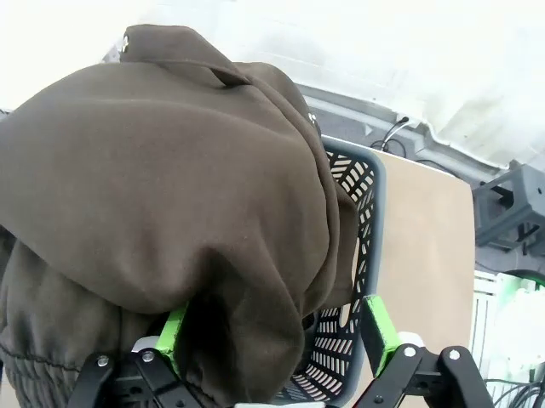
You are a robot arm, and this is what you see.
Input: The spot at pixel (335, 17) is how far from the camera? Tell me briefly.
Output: Somewhere near 1.150 m.
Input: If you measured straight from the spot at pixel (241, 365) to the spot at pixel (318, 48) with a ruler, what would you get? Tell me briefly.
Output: I'd say 1.487 m.
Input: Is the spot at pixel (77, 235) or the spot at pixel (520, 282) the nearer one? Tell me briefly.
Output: The spot at pixel (77, 235) is in front.
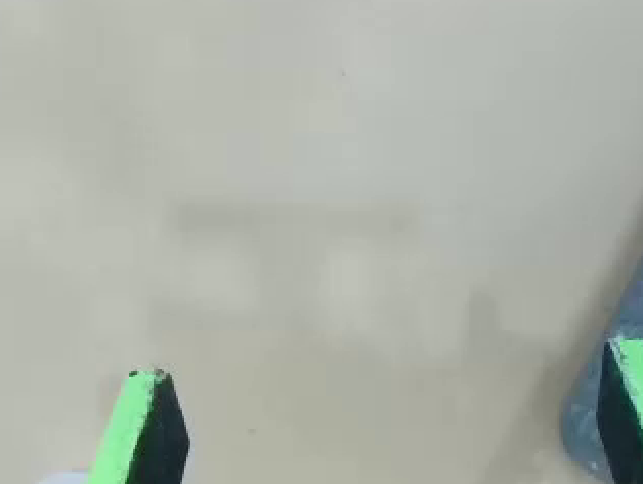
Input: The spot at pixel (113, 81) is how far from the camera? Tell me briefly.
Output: Somewhere near 0.248 m.
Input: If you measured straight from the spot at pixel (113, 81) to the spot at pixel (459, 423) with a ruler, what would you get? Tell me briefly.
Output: I'd say 0.167 m.
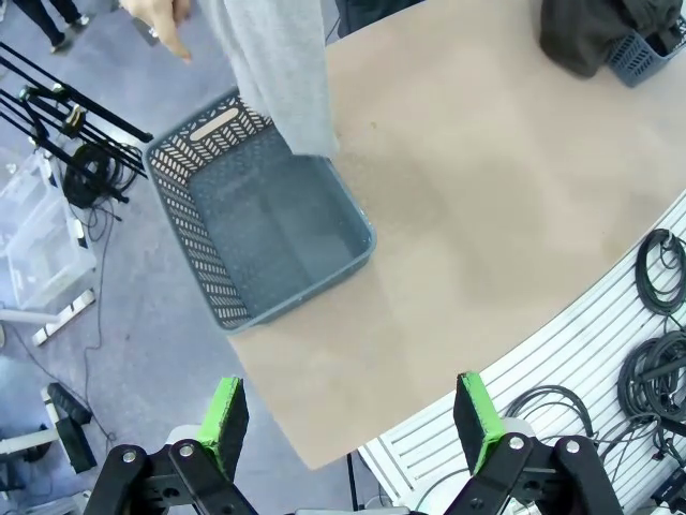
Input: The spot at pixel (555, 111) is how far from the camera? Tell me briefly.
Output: Somewhere near 0.575 m.
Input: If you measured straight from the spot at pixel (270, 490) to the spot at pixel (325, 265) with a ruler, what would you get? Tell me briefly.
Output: I'd say 1.247 m.
